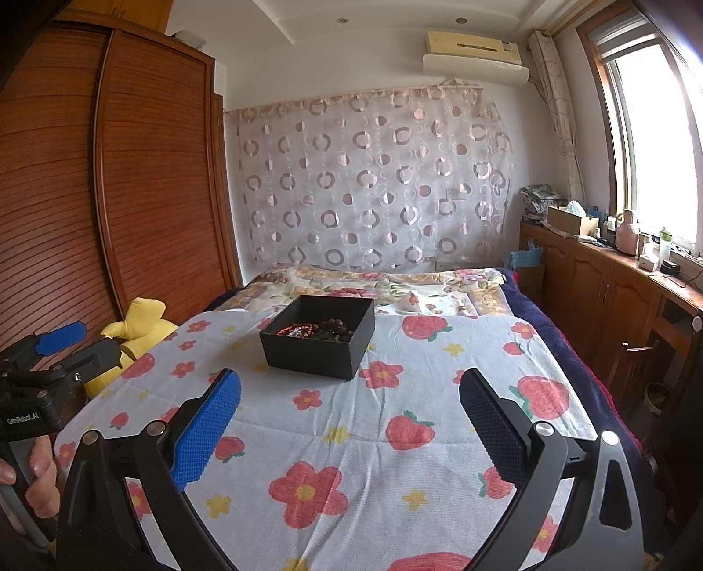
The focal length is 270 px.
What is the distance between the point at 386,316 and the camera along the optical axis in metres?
0.470

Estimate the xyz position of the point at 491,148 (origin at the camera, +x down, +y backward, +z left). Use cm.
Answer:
(-116.1, -168.3, -110.3)

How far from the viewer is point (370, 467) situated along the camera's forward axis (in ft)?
0.679

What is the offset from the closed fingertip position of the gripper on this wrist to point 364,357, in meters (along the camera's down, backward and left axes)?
(0.048, -0.241, -0.018)

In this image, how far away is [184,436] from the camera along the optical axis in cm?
6.0

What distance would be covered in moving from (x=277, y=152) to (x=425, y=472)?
2.332 meters

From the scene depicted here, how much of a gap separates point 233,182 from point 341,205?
1.014 meters

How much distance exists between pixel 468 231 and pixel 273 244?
1648mm

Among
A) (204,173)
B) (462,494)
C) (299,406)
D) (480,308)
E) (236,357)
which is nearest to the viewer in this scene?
(462,494)

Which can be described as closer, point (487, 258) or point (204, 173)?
point (204, 173)

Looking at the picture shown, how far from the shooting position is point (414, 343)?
388 millimetres

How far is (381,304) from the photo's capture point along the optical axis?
116.4 cm

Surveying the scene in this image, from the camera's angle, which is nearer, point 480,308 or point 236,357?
point 236,357

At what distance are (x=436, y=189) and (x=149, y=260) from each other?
1939 mm

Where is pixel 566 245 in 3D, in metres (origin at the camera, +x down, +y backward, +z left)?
(-0.314, -1.252, -1.331)

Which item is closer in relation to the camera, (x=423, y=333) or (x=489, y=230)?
(x=423, y=333)

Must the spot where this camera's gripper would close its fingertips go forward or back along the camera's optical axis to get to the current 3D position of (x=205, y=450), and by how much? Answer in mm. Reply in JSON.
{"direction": "back", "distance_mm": 59}

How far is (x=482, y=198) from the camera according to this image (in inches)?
72.85

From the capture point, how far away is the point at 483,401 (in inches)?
3.23

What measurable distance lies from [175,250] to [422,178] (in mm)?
1751

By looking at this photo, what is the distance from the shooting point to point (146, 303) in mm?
611

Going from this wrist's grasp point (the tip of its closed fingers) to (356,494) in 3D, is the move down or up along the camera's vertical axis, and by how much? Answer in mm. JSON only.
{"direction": "down", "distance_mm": 128}

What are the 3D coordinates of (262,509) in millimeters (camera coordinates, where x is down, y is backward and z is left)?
(178, -165, 73)

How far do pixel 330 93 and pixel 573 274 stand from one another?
85.92 inches

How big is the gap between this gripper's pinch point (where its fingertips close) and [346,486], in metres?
0.139

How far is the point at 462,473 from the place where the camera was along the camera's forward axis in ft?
0.608

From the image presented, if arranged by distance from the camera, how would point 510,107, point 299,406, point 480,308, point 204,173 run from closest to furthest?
point 299,406
point 480,308
point 204,173
point 510,107
